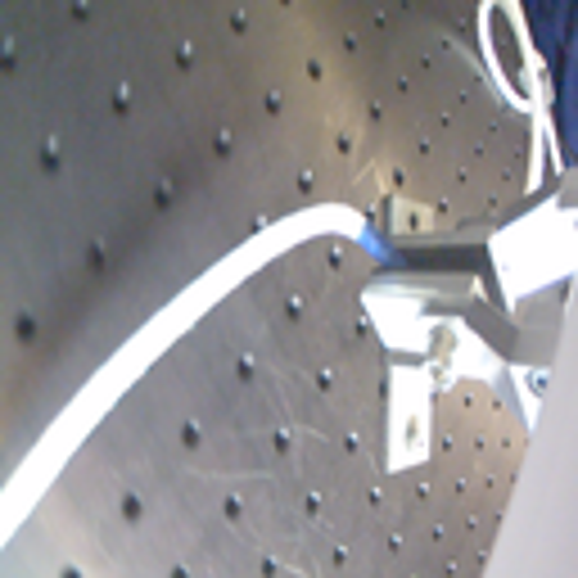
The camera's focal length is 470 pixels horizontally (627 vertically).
Q1. For this image, determine the depth of the point at (399,191). (Unit: meters)
A1. 0.204 meters

Q2. How much distance separates the camera from the point at (440,146) in meters?
A2. 0.226 meters

Q3. camera to the point at (494,458) distance pls
(Unit: meters)
A3. 0.256 meters

